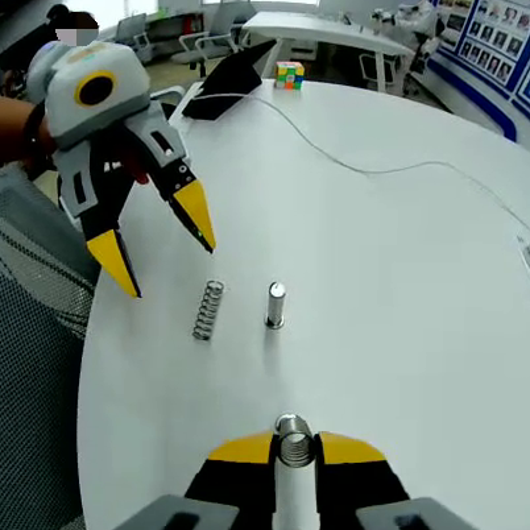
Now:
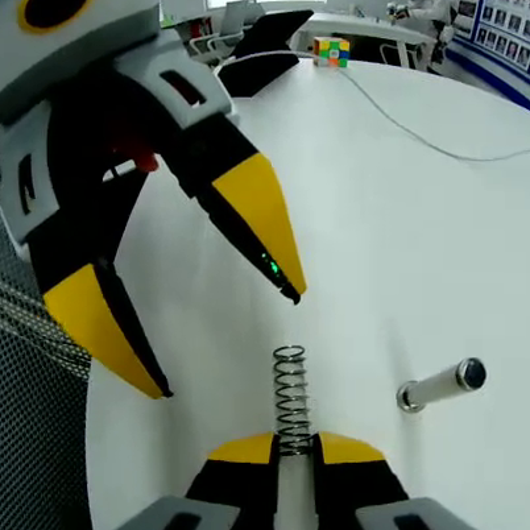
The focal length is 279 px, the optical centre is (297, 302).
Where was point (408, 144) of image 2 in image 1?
[316, 162]
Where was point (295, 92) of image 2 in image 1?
[245, 118]
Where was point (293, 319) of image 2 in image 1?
[209, 274]
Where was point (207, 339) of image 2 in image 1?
[162, 283]
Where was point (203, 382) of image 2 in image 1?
[157, 306]
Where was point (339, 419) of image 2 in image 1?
[227, 327]
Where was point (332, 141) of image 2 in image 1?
[258, 162]
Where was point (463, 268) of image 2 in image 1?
[326, 248]
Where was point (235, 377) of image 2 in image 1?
[174, 303]
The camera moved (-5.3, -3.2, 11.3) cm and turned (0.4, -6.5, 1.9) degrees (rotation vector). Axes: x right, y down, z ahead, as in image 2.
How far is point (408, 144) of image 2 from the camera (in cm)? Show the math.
Match in image 1: (316, 162)
Lens distortion: too large to triangulate
Estimated depth ≈ 23.2 cm
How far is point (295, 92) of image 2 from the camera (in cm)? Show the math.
Match in image 1: (245, 118)
Lens distortion: too large to triangulate
Estimated depth ≈ 29.3 cm
